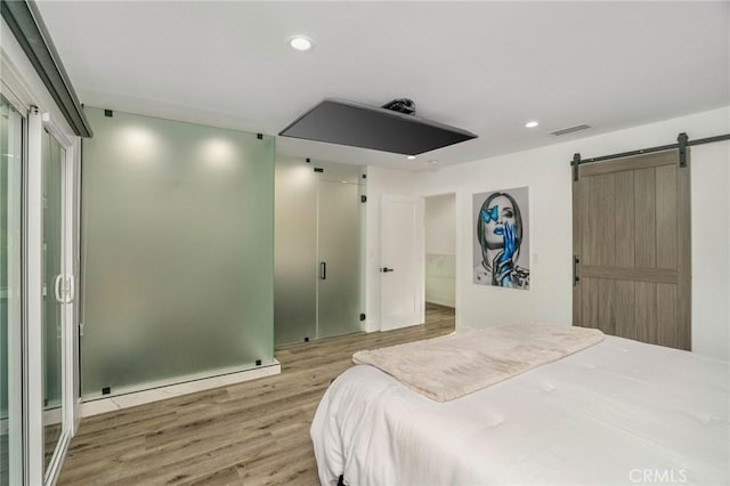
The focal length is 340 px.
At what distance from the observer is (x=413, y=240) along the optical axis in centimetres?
556

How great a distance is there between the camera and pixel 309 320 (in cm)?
468

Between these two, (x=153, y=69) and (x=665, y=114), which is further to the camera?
(x=665, y=114)

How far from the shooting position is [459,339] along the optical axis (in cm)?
237

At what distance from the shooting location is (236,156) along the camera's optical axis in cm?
343

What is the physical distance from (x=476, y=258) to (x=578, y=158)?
1.73 metres

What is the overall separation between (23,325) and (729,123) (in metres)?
4.94

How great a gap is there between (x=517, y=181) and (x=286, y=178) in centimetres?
296

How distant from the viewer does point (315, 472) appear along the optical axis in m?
2.03

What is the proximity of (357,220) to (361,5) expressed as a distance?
361 cm

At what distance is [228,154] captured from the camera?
3.38 meters

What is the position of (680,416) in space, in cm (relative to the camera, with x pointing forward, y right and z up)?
(136, 128, -71)

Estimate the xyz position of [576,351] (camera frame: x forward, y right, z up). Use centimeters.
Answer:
(219, 138, -71)

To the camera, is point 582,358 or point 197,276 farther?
point 197,276

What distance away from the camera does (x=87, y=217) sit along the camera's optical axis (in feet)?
9.18

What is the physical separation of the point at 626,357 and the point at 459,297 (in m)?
2.87

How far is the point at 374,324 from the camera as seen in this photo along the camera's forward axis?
521 centimetres

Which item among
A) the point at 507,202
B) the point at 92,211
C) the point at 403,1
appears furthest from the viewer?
the point at 507,202

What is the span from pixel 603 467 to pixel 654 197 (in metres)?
3.07

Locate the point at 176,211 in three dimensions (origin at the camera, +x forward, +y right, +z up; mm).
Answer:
(3141, -1766, 293)

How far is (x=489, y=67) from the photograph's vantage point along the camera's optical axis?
2.19 metres

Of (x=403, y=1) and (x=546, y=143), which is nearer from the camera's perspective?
(x=403, y=1)

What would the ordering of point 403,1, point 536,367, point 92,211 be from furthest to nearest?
point 92,211
point 536,367
point 403,1
